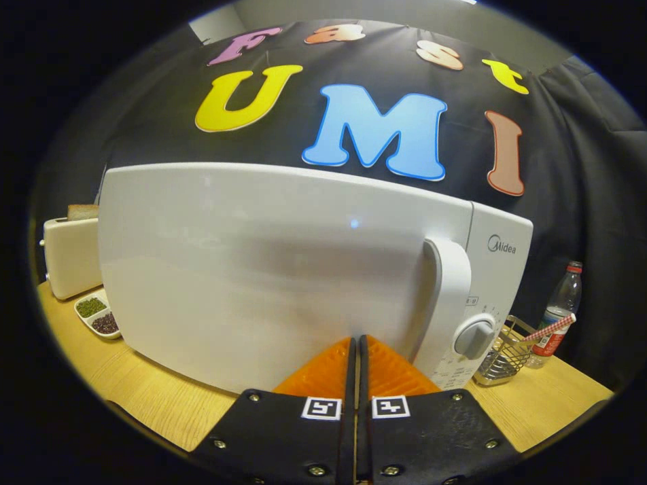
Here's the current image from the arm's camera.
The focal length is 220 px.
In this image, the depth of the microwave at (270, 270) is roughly 12 cm.
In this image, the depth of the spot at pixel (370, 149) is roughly 45 cm.
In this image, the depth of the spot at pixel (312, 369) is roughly 9 cm.
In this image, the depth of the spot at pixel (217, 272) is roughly 12 cm.
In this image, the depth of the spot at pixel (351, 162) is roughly 46 cm.
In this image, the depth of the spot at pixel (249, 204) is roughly 11 cm.
